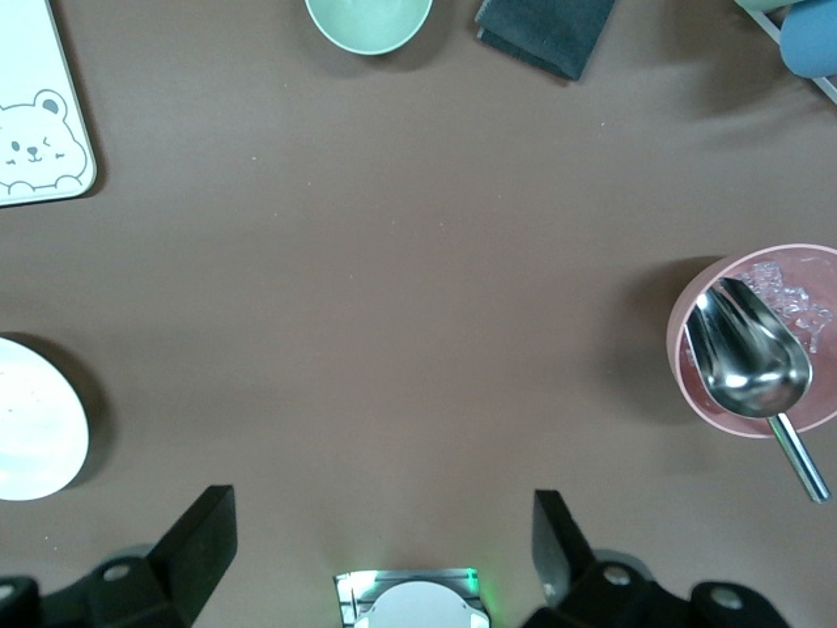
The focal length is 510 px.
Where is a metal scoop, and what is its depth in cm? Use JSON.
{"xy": [753, 365], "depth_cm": 51.7}
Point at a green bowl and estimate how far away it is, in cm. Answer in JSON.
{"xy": [368, 26], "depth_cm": 50.4}
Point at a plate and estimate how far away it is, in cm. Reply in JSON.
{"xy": [45, 437], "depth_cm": 64.4}
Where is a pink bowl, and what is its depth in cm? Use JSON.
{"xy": [808, 264], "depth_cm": 51.5}
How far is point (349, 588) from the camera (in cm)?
70.2
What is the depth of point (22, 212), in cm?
57.9
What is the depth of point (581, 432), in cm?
62.5
